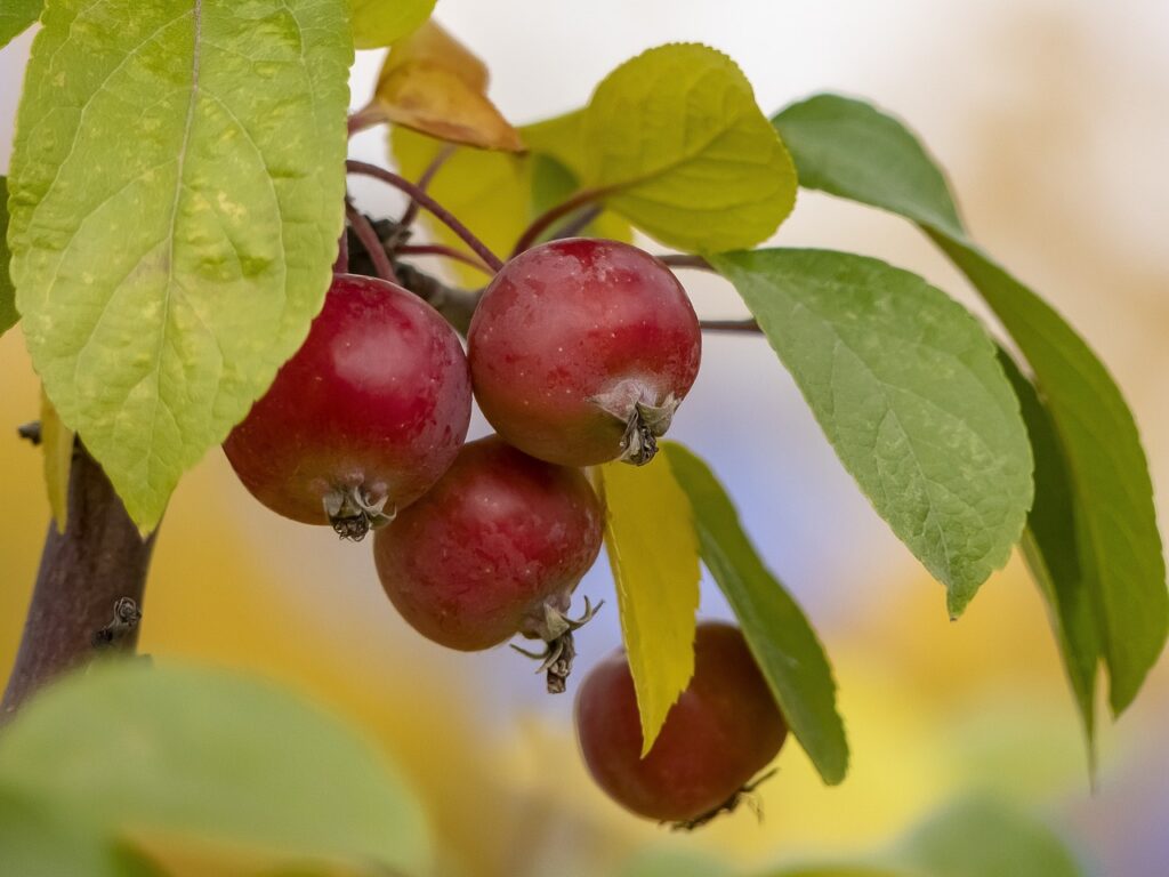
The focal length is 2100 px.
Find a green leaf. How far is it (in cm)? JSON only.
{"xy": [1059, 550], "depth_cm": 27.7}
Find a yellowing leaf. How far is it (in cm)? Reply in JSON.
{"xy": [652, 584], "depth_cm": 23.5}
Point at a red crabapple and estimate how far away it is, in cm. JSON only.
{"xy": [356, 410], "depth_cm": 20.3}
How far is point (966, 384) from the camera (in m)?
0.230
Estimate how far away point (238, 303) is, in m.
0.189
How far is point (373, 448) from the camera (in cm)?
20.4
